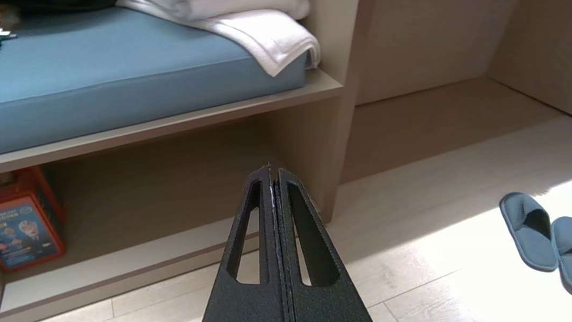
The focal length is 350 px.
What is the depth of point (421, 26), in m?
1.311
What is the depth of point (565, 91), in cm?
134.9
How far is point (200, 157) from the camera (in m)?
1.095
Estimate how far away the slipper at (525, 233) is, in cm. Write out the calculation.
True size ≈ 10.0 cm
Opposite edges: (513, 239), (550, 224)
Size in pixels = √((550 − 513)² + (239 − 224)²) = 40 px
Distance from the camera = focal length × true size ÷ size in pixels = 350 × 10.0 ÷ 40 = 87.5 cm
